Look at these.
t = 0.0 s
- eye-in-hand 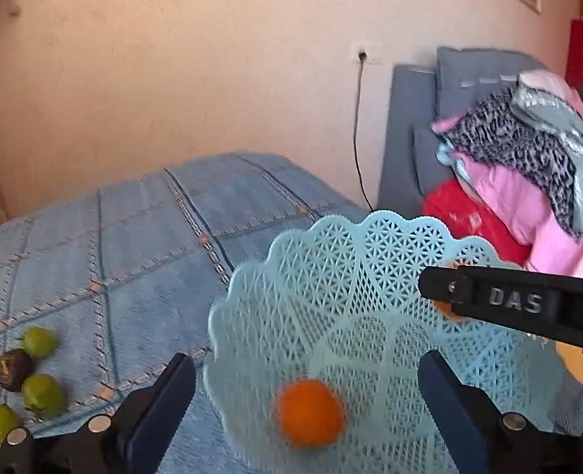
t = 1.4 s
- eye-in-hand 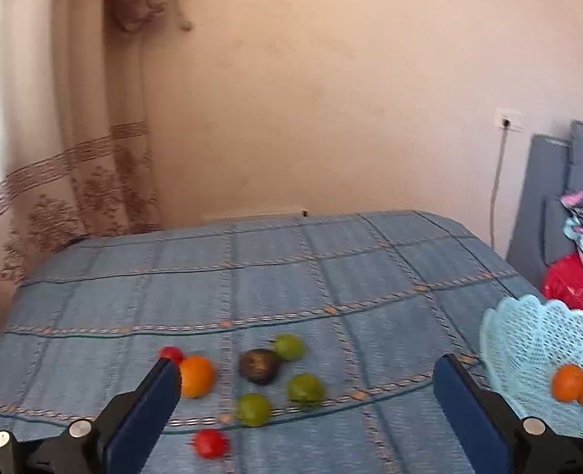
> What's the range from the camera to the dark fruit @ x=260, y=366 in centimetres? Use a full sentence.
The depth of the dark fruit @ x=260, y=366 is 28.4 cm.
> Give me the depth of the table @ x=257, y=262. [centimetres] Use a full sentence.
The photo places the table @ x=257, y=262 at a depth of 48.4 cm.
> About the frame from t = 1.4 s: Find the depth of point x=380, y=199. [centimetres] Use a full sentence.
Point x=380, y=199 has a depth from the camera of 131.5 cm.
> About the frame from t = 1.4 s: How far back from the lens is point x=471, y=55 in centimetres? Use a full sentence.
The camera is separated from point x=471, y=55 by 106.5 cm.
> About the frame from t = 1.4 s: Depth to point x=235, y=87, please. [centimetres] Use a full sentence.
Seen from the camera, point x=235, y=87 lies at a depth of 106.8 cm.
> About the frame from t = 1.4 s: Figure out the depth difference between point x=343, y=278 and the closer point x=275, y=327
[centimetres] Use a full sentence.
The depth gap between point x=275, y=327 and the farther point x=343, y=278 is 8.2 cm.
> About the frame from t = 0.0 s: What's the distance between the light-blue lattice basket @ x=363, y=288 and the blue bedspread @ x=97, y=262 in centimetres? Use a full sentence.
In the real scene, the light-blue lattice basket @ x=363, y=288 and the blue bedspread @ x=97, y=262 are separated by 27.8 cm, point to point.
